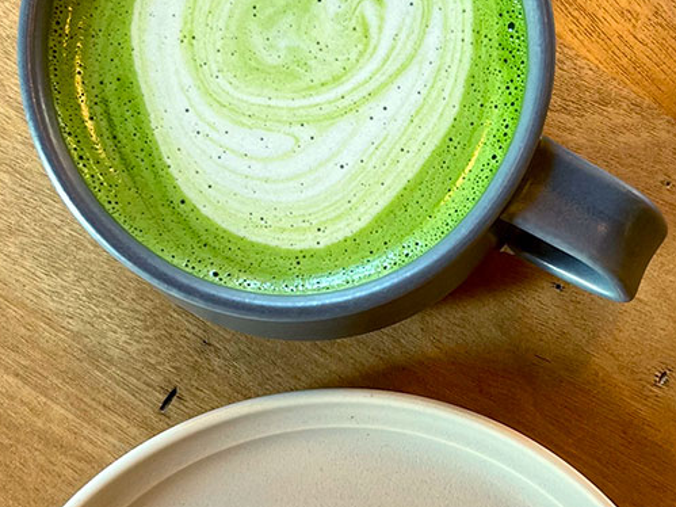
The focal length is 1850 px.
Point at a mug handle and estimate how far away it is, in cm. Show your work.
Pixel: (581, 224)
Edges: (520, 185), (645, 266)
Size in the image = sqrt((645 - 520)**2 + (266 - 185)**2) = 149 px
Actual size ~ 2.9 cm
Depth = focal length * actual size / size in the image = 1850 * 2.9 / 149 = 36.0 cm
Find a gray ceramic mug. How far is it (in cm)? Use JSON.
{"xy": [508, 208], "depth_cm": 35.6}
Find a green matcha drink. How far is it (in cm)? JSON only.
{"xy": [286, 57], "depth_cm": 37.1}
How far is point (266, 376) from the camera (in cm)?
42.9
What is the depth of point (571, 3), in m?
0.430
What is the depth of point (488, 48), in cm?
37.0
